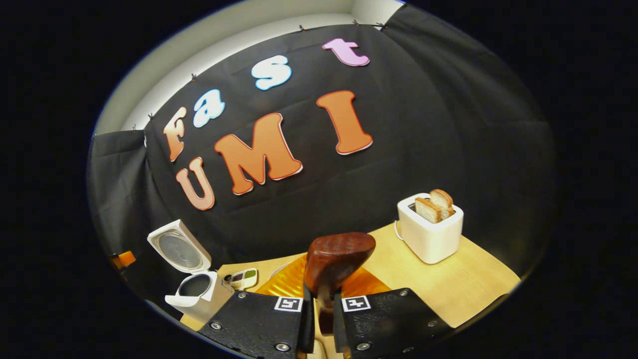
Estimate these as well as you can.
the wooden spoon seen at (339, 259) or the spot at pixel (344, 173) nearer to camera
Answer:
The wooden spoon seen at (339, 259) is nearer.
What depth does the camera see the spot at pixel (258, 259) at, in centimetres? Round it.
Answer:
Roughly 84 cm.
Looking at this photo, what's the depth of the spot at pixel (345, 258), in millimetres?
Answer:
I'd say 66 mm.
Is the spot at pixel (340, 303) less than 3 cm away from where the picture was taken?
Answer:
no
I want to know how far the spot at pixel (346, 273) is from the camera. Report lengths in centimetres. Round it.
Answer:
It's 7 cm away.
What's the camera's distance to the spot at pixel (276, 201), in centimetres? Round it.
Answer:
72 cm or so.
